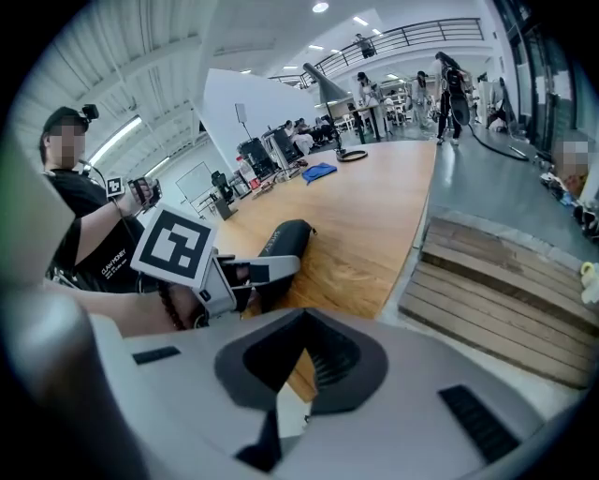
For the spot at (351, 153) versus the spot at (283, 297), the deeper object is the spot at (351, 153).
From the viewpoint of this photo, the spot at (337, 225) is 304 mm away.
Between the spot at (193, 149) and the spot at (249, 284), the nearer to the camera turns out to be the spot at (249, 284).
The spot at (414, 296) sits 658 mm from the camera.
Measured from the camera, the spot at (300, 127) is 3950 mm away.
